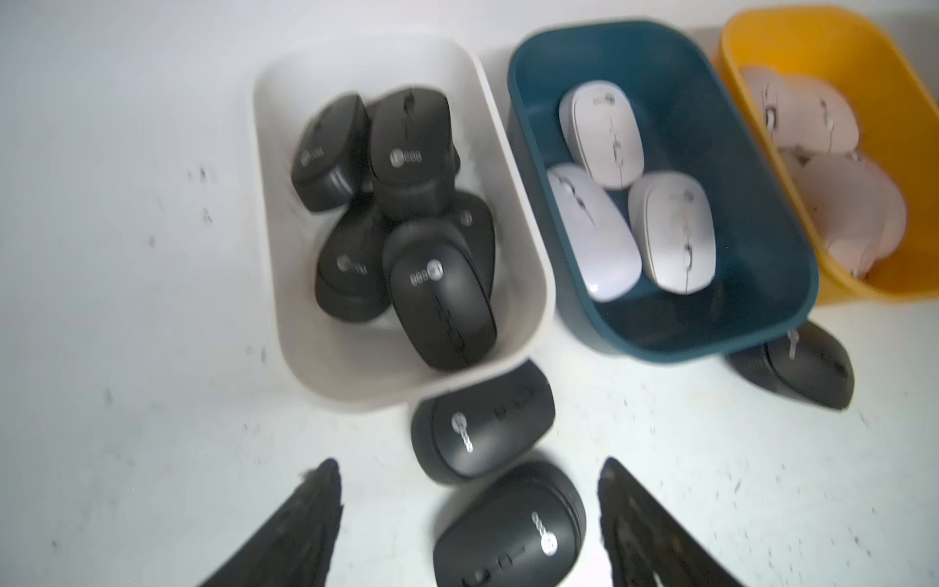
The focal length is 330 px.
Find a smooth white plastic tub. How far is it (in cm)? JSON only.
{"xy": [360, 365], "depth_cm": 23.6}
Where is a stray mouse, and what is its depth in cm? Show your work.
Location: (601, 239)
Edges: (573, 164), (621, 295)
Span in the image = √((621 − 573)² + (295 − 164)²) = 140 px
Real span ≈ 10.8 cm
Distance = focal length × real span / span in the image = 330 × 10.8 / 140 = 25.5 cm
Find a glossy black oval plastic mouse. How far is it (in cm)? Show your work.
Location: (435, 286)
Edges: (396, 310), (478, 278)
Span in the image = √((478 − 396)² + (310 − 278)²) = 88 px
Real span ≈ 5.6 cm
Distance = focal length × real span / span in the image = 330 × 5.6 / 88 = 21.0 cm
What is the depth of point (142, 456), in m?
0.213
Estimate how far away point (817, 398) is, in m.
0.234
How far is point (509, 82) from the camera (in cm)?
23.7
